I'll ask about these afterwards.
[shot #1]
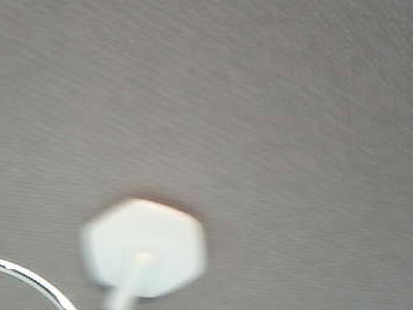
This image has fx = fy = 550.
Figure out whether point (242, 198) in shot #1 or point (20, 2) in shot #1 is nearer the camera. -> Point (20, 2) in shot #1.
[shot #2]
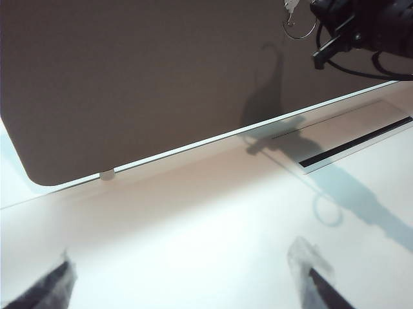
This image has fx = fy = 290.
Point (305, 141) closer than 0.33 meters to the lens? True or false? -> False.
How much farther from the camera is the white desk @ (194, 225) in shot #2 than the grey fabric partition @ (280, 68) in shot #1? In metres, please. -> 0.301 meters.
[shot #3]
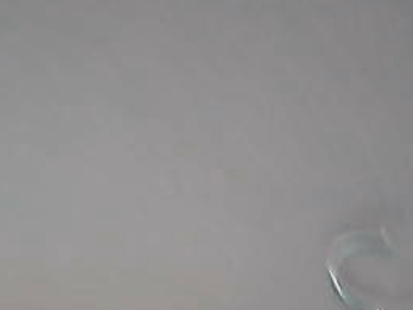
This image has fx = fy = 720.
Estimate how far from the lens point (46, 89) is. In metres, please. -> Approx. 0.250 meters.
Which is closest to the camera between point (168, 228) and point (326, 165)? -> Point (326, 165).
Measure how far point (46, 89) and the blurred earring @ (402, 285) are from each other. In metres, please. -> Approx. 0.154 meters.
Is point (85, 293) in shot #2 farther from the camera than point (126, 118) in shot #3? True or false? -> True.
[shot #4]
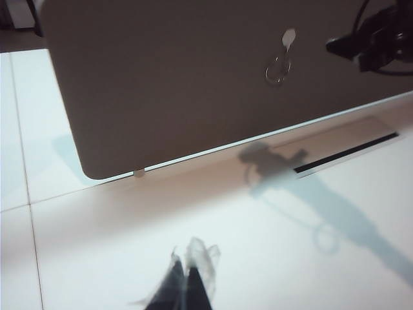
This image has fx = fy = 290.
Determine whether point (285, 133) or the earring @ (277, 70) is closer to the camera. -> The earring @ (277, 70).
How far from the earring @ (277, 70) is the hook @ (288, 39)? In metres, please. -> Approx. 0.062 meters.
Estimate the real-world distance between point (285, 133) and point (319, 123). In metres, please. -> Approx. 0.119 meters.
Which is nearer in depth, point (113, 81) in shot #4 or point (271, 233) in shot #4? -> Point (113, 81) in shot #4.
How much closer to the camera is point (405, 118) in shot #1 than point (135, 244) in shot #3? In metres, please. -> 0.169 meters.
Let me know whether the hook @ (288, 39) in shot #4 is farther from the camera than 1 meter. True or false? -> False.
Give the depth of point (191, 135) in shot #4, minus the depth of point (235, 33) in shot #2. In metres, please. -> 0.171 meters.
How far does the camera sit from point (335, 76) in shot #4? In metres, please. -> Approx. 0.690 meters.
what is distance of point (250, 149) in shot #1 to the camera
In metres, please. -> Approx. 0.133 meters.
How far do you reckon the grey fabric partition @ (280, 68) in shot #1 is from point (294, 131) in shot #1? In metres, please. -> Approx. 0.016 meters.
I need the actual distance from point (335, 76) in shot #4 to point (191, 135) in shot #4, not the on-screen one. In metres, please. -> Approx. 0.374 meters.
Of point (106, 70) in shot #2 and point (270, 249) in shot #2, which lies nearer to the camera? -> Point (106, 70) in shot #2.
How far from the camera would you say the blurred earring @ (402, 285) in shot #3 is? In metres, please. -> Approx. 0.280 meters.
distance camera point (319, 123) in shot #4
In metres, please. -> Approx. 0.821 meters.
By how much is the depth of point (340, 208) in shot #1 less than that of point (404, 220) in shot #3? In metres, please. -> 0.115 meters.
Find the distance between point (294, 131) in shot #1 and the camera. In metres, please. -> Approx. 0.131 meters.
